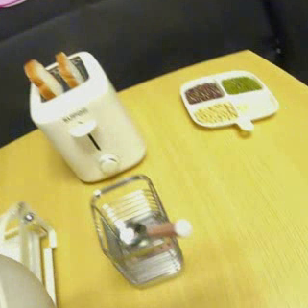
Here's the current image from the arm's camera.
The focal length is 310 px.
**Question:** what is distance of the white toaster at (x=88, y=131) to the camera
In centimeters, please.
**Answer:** 39.9 centimeters.

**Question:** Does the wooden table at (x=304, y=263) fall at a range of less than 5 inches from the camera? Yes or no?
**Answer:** no

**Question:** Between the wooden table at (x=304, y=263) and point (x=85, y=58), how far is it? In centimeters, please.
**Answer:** Roughly 46.8 centimeters.

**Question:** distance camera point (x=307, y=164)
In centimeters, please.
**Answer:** I'd estimate 39.7 centimeters.

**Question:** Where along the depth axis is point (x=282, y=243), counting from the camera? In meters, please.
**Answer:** Somewhere near 0.322 meters.

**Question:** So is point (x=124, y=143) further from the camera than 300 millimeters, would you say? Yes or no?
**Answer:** yes

